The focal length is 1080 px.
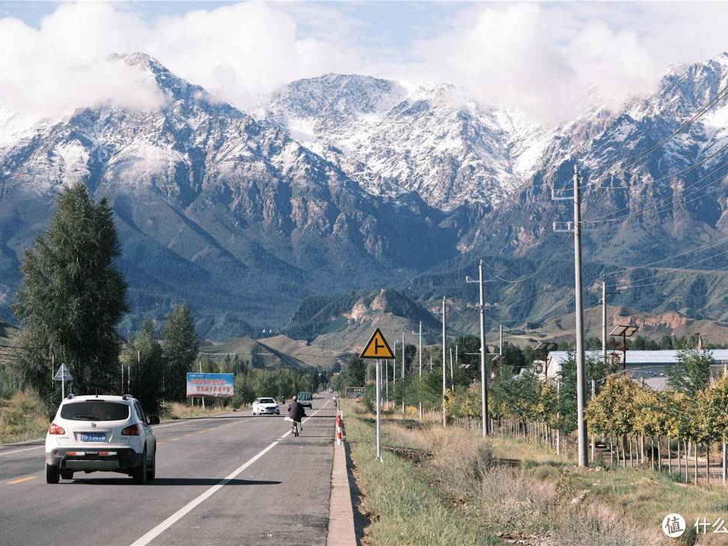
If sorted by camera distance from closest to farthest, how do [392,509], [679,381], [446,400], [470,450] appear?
1. [392,509]
2. [470,450]
3. [679,381]
4. [446,400]

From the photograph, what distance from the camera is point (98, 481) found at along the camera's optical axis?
2385 cm

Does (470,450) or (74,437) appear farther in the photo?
(470,450)

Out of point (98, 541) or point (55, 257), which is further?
point (55, 257)

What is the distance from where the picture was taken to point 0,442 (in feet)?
131

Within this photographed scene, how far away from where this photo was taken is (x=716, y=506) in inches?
1007

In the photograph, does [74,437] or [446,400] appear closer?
[74,437]

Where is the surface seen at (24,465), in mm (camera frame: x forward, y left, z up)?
(27880, 8733, -4968)

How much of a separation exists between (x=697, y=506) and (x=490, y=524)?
271 inches

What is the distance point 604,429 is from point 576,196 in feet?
36.3

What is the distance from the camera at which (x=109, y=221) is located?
66010 millimetres

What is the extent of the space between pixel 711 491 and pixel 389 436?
2106 cm

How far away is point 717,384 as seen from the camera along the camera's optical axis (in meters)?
37.3

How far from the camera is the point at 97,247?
63732 millimetres

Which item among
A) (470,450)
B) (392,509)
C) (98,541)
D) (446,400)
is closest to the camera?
(98,541)

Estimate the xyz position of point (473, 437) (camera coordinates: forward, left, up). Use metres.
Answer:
(46.37, -4.72, -7.11)

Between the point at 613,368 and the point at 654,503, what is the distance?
29.5m

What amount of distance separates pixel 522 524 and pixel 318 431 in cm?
3165

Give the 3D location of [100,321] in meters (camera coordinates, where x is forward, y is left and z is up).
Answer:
(62.79, 15.29, -2.79)

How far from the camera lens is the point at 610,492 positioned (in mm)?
30734

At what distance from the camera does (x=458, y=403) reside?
76.0 meters

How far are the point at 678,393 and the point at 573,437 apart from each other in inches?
1241

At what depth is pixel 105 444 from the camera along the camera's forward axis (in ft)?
73.0
